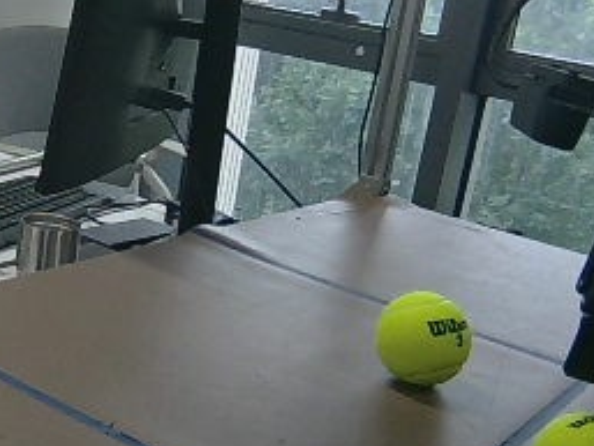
[INFO] real distance the spot at (357, 211) to the spot at (299, 276) (centimeters): 30
[INFO] closer one (the spot at (260, 382), the spot at (401, 19)): spot at (260, 382)
[INFO] nearer item, the spot at (146, 329) vs the spot at (299, 276): spot at (146, 329)
